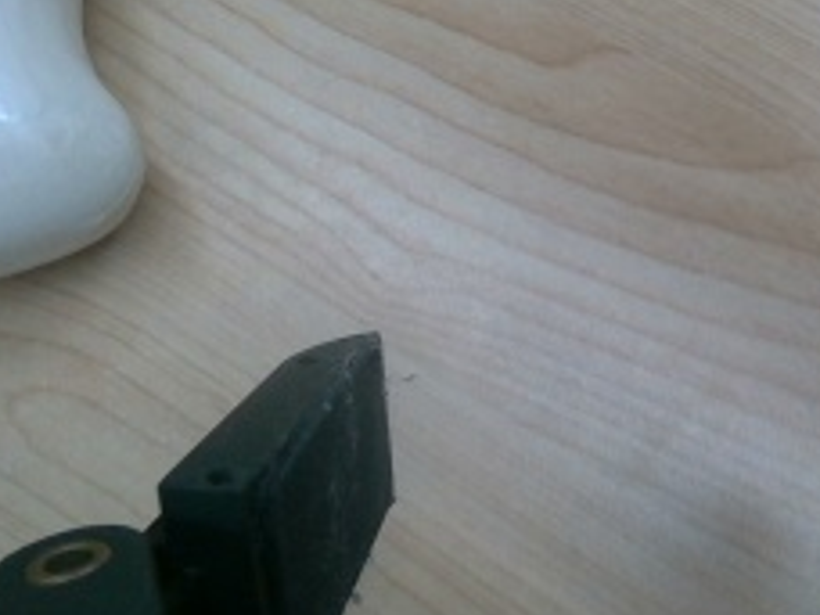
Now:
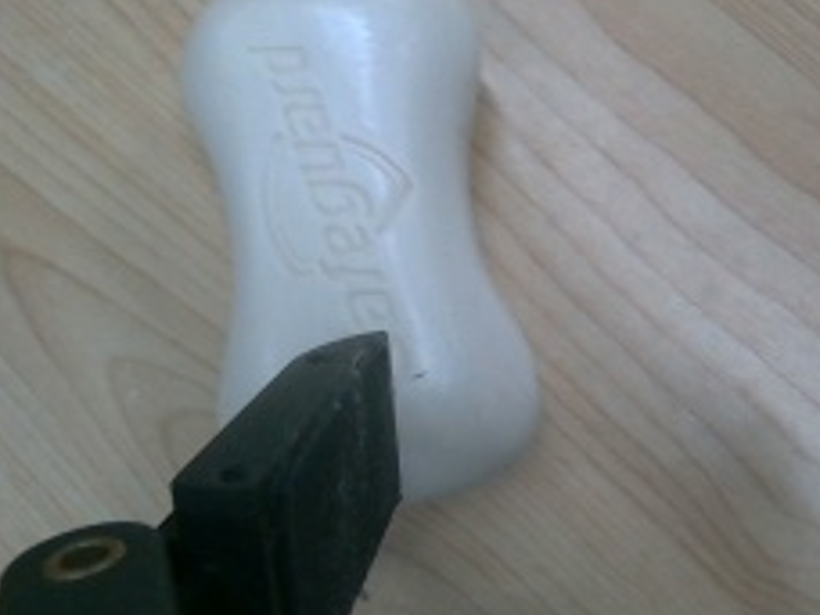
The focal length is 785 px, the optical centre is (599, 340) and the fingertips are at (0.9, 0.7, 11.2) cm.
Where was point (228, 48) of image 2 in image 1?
out of view
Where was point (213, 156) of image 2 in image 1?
out of view
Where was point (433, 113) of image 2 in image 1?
out of view
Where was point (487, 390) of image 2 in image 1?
[65, 126]
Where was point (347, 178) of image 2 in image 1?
out of view
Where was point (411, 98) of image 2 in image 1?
out of view
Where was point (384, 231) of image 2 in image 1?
out of view
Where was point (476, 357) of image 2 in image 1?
[52, 103]
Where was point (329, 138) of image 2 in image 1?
out of view
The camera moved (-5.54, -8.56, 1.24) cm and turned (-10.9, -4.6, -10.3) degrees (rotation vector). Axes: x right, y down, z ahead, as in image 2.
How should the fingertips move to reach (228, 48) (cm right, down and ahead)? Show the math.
Match in image 1: out of view, so can't triangulate
Depth by eye: about 12.2 cm
Right of the camera = (x - centre x) * depth / focal length = (228 - 599) * 12.2 / 785 = -5.8 cm
Down from the camera = (y - centre y) * depth / focal length = (48 - 340) * 12.2 / 785 = -4.5 cm
Offset = (right, down, depth) - fingertips = (-5.8, -4.5, 12.2) - (0.9, 0.7, 11.2) = (-6.7, -5.2, 1.0) cm
Between the fingers? no
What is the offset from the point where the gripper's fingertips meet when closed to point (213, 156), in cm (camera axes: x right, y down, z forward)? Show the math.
Match in image 1: out of view, so can't triangulate
Depth by eye: about 12.3 cm
Right of the camera = (x - centre x) * depth / focal length = (213 - 599) * 12.3 / 785 = -6.0 cm
Down from the camera = (y - centre y) * depth / focal length = (156 - 340) * 12.3 / 785 = -2.9 cm
Offset = (right, down, depth) - fingertips = (-6.0, -2.9, 12.3) - (0.9, 0.7, 11.2) = (-6.9, -3.6, 1.1) cm
Between the fingers? no
